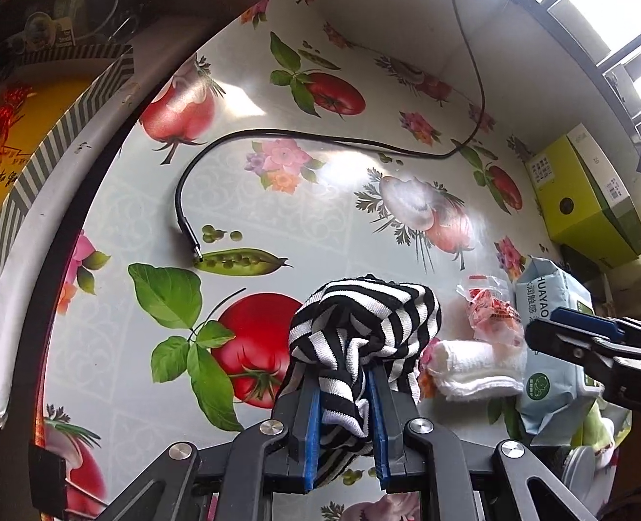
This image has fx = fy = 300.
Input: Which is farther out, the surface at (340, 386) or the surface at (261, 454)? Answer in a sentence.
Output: Of the pair the surface at (340, 386) and the surface at (261, 454), the one farther out is the surface at (340, 386).
